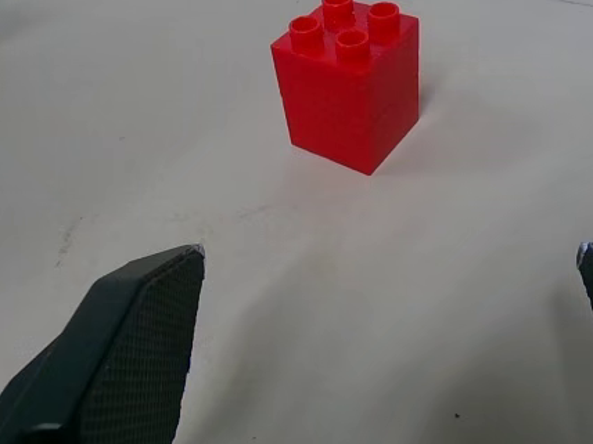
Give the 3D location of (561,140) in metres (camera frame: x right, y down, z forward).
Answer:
(0.080, -0.025, 0.158)

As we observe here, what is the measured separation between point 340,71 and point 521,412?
0.09 m

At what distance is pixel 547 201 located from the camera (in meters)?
0.14

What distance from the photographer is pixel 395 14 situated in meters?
0.14

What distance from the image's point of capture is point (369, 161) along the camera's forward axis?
16.2cm

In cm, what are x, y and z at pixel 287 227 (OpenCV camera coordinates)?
(-0.2, 0.1, 15.7)

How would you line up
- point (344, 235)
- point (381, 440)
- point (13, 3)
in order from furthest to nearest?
point (13, 3), point (344, 235), point (381, 440)

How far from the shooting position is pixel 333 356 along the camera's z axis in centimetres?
12.7

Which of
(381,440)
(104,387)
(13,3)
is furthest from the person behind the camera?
(13,3)

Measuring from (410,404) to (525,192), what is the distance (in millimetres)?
69

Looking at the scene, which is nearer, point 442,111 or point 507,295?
point 507,295

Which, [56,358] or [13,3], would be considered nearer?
[56,358]

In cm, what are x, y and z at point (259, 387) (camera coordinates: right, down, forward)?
(-0.8, 3.7, 12.5)

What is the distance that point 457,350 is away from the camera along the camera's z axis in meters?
0.12

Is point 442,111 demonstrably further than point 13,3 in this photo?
No

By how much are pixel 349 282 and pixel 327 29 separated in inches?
2.91

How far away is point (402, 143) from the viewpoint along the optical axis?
171mm

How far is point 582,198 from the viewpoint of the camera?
0.465 ft

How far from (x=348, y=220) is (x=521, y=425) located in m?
0.07

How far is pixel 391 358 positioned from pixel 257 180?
7.4 centimetres

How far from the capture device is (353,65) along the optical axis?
0.469ft

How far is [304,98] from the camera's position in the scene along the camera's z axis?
0.529 ft

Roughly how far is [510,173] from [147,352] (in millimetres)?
117
